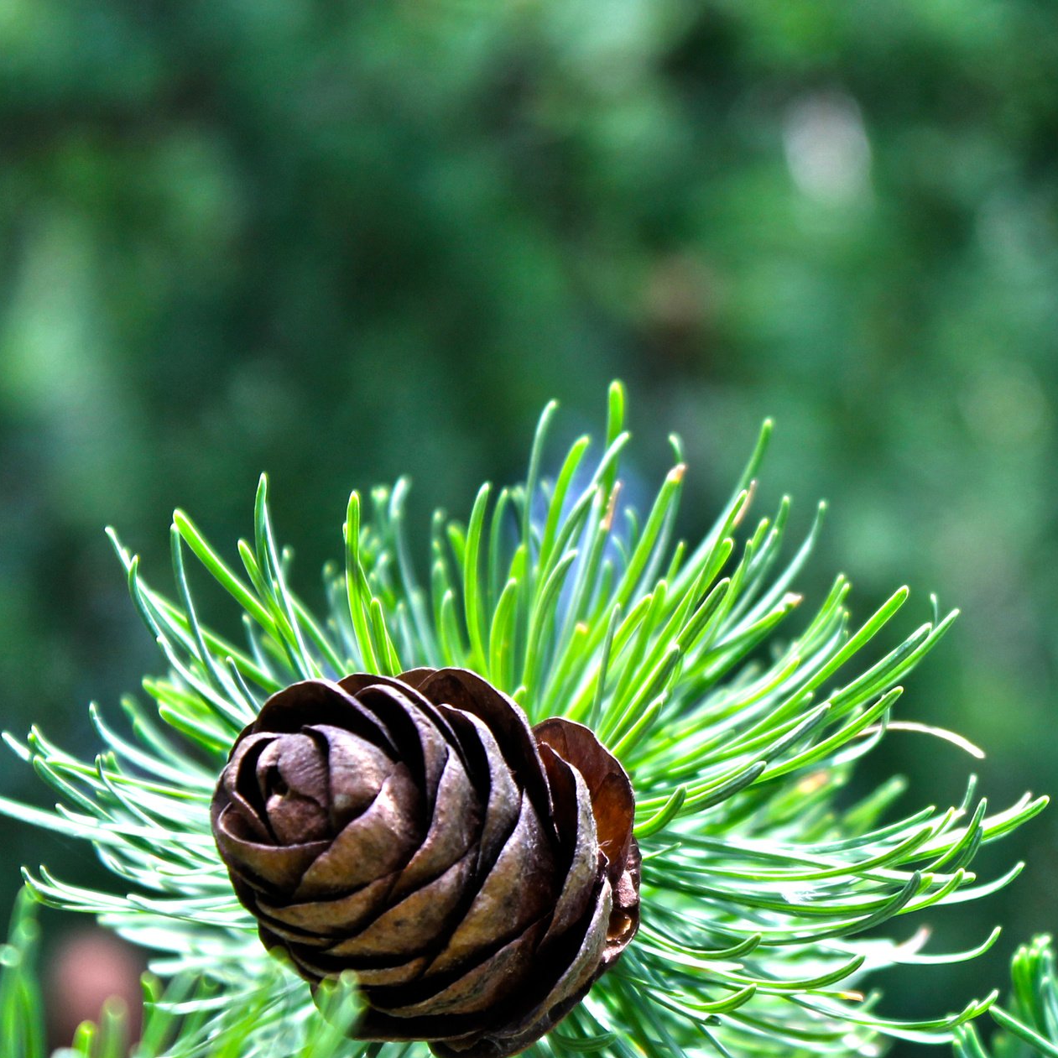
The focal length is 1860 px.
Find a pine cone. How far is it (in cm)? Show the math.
Location: (430, 854)
Opposite edges: (237, 742), (616, 957)
Size in the image = √((616 − 237)² + (957 − 742)²) = 436 px
Real size ≈ 2.7 cm
Distance from the camera = focal length × real size / size in the image = 1860 × 2.7 / 436 = 11.5 cm
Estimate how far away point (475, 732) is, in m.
0.12
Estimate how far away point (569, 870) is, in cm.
11.7
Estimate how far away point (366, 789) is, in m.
0.11
